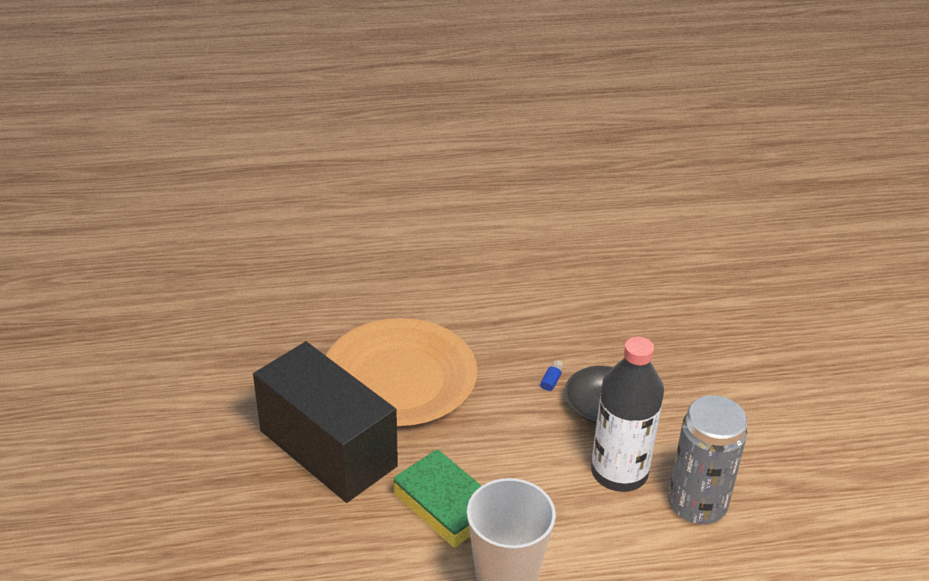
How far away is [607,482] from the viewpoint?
1316 mm

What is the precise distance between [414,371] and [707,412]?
396mm

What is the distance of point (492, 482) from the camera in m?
1.177

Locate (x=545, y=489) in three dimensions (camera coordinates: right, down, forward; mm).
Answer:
(92, 225, 1320)

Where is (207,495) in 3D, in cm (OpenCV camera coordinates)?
(-28.7, 22.9, 130.1)

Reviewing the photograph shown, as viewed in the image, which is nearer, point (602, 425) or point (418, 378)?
point (602, 425)

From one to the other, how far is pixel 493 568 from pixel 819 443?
46.8 centimetres

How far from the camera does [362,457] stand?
1.276 m

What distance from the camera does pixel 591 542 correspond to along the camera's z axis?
1264 millimetres

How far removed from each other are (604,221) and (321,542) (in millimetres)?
695

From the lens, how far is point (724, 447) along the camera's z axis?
3.955 ft

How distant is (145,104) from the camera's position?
6.378ft

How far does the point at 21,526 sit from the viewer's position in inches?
49.69

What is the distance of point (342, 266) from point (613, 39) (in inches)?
32.26

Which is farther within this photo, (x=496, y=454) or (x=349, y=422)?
(x=496, y=454)

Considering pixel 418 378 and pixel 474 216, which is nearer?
pixel 418 378

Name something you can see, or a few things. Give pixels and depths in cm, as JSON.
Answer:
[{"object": "plug", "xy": [551, 376], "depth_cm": 144.2}, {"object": "bottle", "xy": [628, 419], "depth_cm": 124.5}]

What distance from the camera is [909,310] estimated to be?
1576 millimetres
